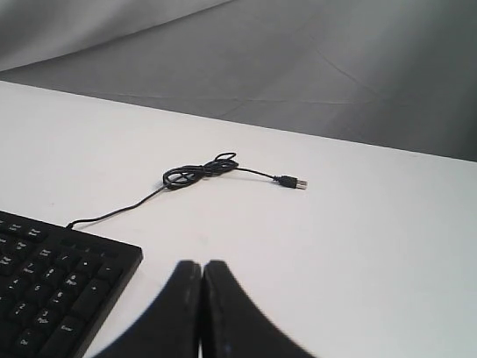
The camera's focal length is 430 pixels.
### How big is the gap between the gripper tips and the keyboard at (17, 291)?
25.0 cm

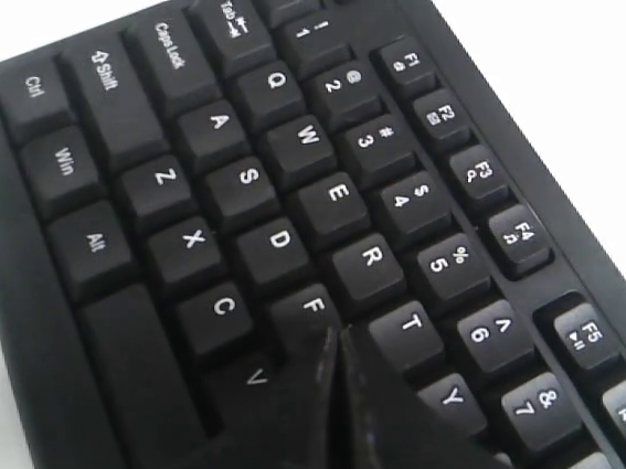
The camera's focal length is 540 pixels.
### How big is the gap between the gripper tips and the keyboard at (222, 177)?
6.2 cm

